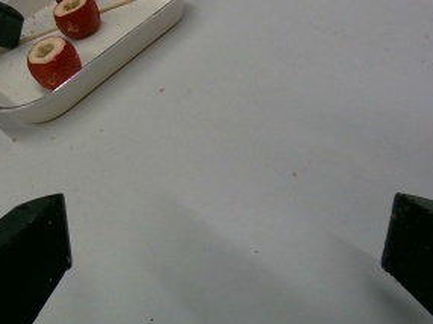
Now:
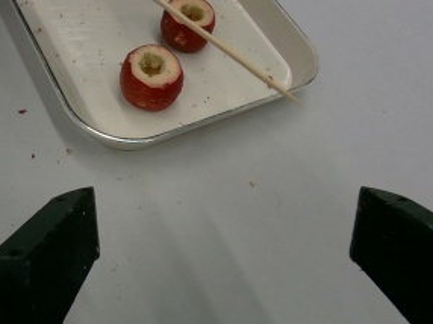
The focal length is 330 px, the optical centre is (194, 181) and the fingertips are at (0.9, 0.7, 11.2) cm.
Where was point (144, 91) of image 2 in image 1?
[44, 70]
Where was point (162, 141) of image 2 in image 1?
[80, 97]
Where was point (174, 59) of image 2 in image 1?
[59, 37]
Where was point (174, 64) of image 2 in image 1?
[61, 41]
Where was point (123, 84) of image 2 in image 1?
[33, 75]
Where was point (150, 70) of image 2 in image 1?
[45, 55]
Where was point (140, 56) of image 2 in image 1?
[35, 51]
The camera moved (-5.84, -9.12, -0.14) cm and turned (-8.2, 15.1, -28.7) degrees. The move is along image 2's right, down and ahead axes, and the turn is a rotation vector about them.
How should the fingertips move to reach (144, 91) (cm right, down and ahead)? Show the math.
Same point in image 1: (44, 70)
Lens distortion: small
Corrected for the turn = (44, 70) rotated by (8.2, -15.1, 28.7) degrees = (16, -106)
Parallax in y = -106 - 91 = -197 px
Pixels from centre = -106 - 181 = -287 px
Depth = (focal length × move down - pixels from centre × move ahead) / parallax = (330 × (-9.12) - (-287) × (-0.14)) / (-197) = (-3009.6 - 40.18) / (-197) = -3049.78 / (-197) = 15.5 cm
Right of the camera = (x - centre x) × depth / focal length = (144 - 194) × 15.5 / 330 = -2.3 cm
Down from the camera = (y - centre y) × depth / focal length = (91 - 181) × 15.5 / 330 = -4.2 cm
Offset = (right, down, depth) - fingertips = (-2.3, -4.2, 15.5) - (0.9, 0.7, 11.2) = (-3.2, -4.9, 4.3) cm
Would the fingertips close on that exact spot? no
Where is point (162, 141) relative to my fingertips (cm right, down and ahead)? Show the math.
Same point in image 1: (80, 97)
Lens distortion: small
Corrected for the turn = (80, 97) rotated by (8.2, -15.1, 28.7) degrees = (45, -46)
Parallax in y = -46 - 141 = -187 px
Pixels from centre = -46 - 181 = -227 px
Depth = (focal length × move down - pixels from centre × move ahead) / parallax = (330 × (-9.12) - (-227) × (-0.14)) / (-187) = (-3009.6 - 31.78) / (-187) = -3041.38 / (-187) = 16.3 cm
Right of the camera = (x - centre x) × depth / focal length = (162 - 194) × 16.3 / 330 = -1.6 cm
Down from the camera = (y - centre y) × depth / focal length = (141 - 181) × 16.3 / 330 = -2.0 cm
Offset = (right, down, depth) - fingertips = (-1.6, -2.0, 16.3) - (0.9, 0.7, 11.2) = (-2.5, -2.7, 5.1) cm
Would the fingertips close on that exact spot? no
